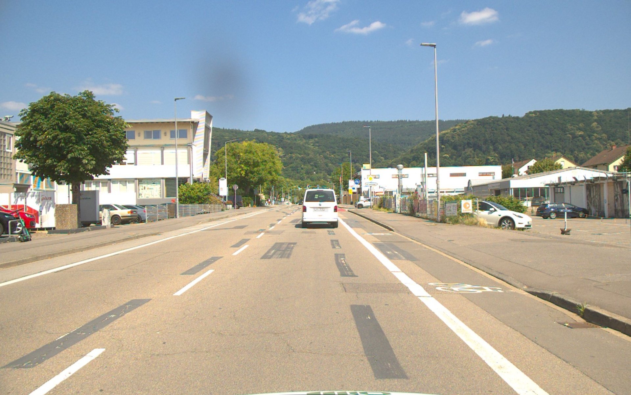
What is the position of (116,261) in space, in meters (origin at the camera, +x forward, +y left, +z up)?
(13.94, 5.38, -1.68)

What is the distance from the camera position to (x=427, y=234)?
68.8 feet

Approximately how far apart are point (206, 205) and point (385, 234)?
117ft

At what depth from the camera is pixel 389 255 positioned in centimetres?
1434

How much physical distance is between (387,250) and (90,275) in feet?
26.8

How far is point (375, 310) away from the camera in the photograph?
7.34 metres

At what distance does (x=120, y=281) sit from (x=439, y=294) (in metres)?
5.98

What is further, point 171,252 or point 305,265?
point 171,252

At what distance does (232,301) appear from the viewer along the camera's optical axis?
7.91 m

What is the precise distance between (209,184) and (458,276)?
60.3 m

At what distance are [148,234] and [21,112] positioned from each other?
889cm

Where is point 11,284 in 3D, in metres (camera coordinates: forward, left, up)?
(10.50, 6.12, -1.70)

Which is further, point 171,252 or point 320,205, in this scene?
point 320,205

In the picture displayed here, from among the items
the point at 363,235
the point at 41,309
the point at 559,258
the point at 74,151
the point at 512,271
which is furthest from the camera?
the point at 74,151

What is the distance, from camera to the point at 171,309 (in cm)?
736

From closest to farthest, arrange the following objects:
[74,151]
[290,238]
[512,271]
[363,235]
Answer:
[512,271]
[290,238]
[363,235]
[74,151]

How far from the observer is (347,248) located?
16.3 m

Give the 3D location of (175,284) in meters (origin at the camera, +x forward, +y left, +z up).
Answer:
(9.44, 2.58, -1.54)

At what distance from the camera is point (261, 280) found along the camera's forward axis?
10003mm

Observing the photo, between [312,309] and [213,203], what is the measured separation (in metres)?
52.6

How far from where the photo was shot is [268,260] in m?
13.0

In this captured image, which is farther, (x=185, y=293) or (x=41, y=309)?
(x=185, y=293)

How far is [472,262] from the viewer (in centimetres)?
1289
